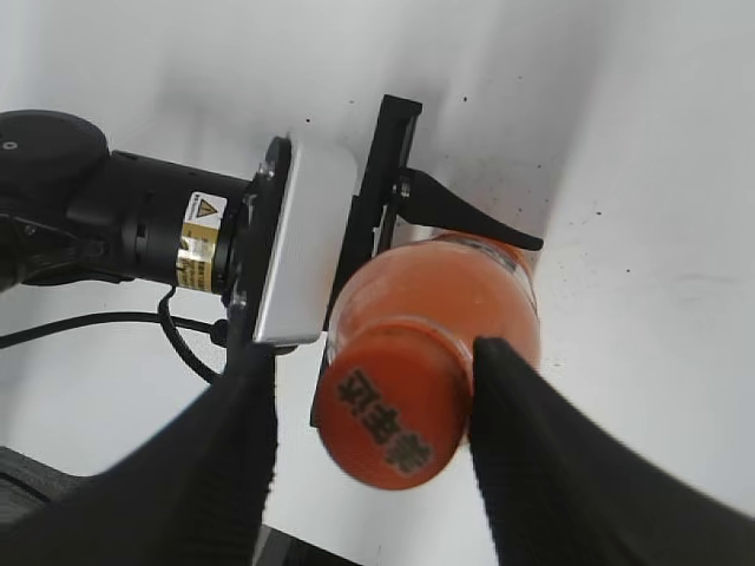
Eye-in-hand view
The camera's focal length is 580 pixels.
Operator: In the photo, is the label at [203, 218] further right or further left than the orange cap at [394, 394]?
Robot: left
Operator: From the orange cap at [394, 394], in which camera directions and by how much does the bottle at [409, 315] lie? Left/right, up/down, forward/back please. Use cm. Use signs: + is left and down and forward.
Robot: -0.4, -1.3, 1.8
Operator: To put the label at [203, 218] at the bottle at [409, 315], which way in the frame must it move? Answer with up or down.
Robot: down
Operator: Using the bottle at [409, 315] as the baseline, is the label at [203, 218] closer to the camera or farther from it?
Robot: farther
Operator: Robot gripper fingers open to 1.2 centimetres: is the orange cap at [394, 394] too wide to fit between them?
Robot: yep
